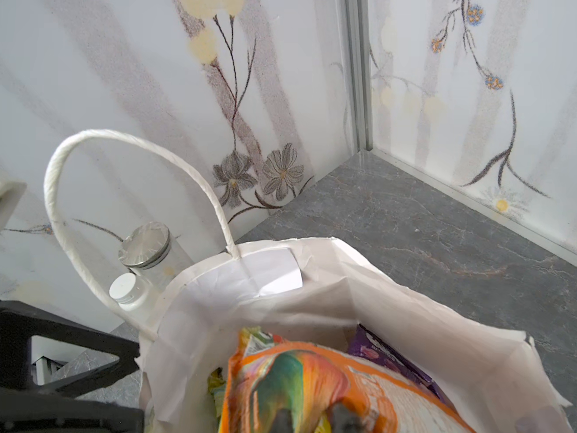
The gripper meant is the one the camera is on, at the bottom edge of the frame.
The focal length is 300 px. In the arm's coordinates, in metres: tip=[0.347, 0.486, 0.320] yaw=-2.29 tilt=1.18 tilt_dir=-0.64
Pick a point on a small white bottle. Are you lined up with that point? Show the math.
Small white bottle: pixel (135, 293)
Going straight down, the gripper lands at: (306, 425)
Error right in the picture ~ -0.289 m
Error up in the picture ~ 0.216 m
Picture right, in the arm's axes = (cos(yaw), sin(yaw)) = (cos(-2.29), sin(-2.29)) = (-0.659, -0.752)
Picture up, in the arm's axes = (-sin(yaw), cos(yaw)) = (0.752, -0.659)
Move = error right * picture right + error up * picture up = -0.289 * (-0.659, -0.752) + 0.216 * (0.752, -0.659) = (0.353, 0.075) m
New position = tip + move = (0.347, 0.486) + (0.353, 0.075) = (0.700, 0.561) m
Length of the move = sqrt(0.353**2 + 0.075**2) = 0.361 m
Lined up (within 0.02 m)? 0.361 >= 0.02, so no
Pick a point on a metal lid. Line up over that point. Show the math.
Metal lid: pixel (144, 250)
Going straight down, the gripper lands at: (306, 425)
Error right in the picture ~ -0.242 m
Error up in the picture ~ 0.234 m
Picture right, in the arm's axes = (cos(yaw), sin(yaw)) = (cos(-2.29), sin(-2.29)) = (-0.659, -0.752)
Picture up, in the arm's axes = (-sin(yaw), cos(yaw)) = (0.752, -0.659)
Move = error right * picture right + error up * picture up = -0.242 * (-0.659, -0.752) + 0.234 * (0.752, -0.659) = (0.335, 0.028) m
New position = tip + move = (0.347, 0.486) + (0.335, 0.028) = (0.682, 0.514) m
Length of the move = sqrt(0.335**2 + 0.028**2) = 0.336 m
Lined up before moving (within 0.02 m)? 0.336 >= 0.02, so no
